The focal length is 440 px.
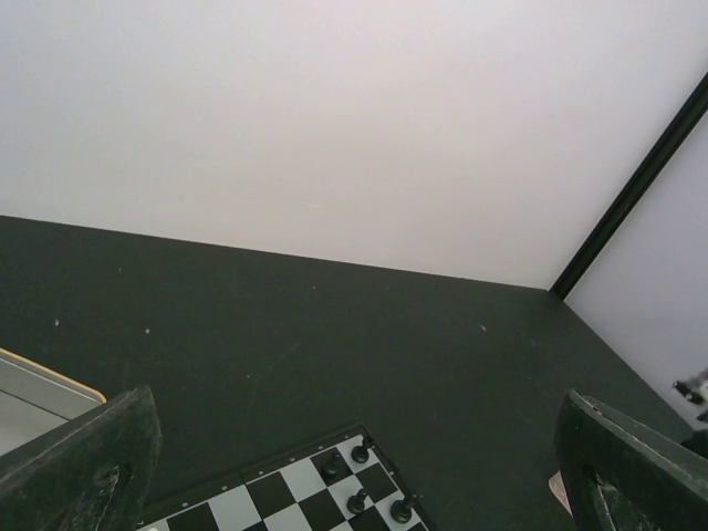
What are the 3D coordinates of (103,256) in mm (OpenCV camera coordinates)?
(-320, -17, 547)

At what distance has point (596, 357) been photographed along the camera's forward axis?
2.580 feet

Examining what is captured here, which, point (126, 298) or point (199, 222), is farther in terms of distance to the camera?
point (199, 222)

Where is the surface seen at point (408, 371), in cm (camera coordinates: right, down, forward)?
(7.0, 13.4, 57.1)

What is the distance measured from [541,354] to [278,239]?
47.9cm

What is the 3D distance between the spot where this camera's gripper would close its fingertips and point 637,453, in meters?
0.052

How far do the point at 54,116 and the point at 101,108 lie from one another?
5.2 cm

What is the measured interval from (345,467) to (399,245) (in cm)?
46.2

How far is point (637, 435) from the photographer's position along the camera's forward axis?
0.070m

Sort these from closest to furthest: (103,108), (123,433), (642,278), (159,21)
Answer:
(123,433)
(159,21)
(103,108)
(642,278)

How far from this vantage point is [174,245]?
0.617 meters

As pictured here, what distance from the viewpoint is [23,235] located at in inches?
20.78

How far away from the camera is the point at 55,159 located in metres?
0.539

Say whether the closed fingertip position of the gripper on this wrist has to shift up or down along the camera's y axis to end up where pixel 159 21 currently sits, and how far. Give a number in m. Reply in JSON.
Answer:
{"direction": "up", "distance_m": 0.315}

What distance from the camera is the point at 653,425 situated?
67.0cm

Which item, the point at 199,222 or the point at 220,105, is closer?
the point at 220,105

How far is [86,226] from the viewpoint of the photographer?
1.955ft

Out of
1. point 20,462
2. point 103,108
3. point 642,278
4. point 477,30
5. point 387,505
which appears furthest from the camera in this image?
point 642,278

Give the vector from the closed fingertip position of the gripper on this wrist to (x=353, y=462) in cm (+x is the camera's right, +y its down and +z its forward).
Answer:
(-0.2, 15.0, 31.3)

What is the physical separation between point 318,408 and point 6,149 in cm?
48.3

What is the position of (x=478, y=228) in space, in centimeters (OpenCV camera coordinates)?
(23.5, -7.8, 82.9)

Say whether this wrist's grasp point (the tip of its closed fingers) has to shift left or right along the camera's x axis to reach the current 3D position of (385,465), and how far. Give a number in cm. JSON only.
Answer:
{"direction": "right", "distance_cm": 2.9}

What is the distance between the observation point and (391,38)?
57.6cm

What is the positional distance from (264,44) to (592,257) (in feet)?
2.587

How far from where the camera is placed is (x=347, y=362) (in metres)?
0.544

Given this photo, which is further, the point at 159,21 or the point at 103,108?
the point at 103,108

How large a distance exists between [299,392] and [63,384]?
0.224 meters
